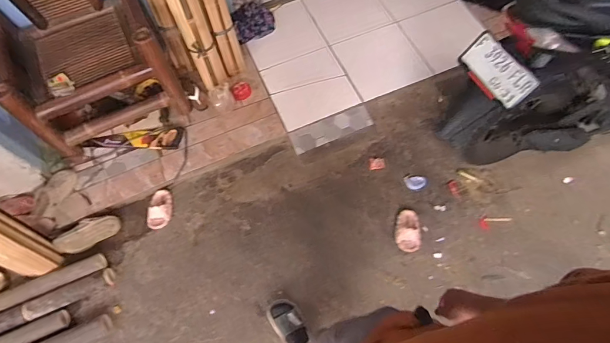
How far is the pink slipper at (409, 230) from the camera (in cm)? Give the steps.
Edge pixels: (407, 207), (408, 253)
Real size across the view ≈ 19.5 cm
Size in pixels = √((408 - 407)² + (253 - 207)²) = 46 px
Focal length ≈ 370 px
Distance from the camera = focal length × real size / size in pixels = 370 × 19.5 / 46 = 156.8 cm
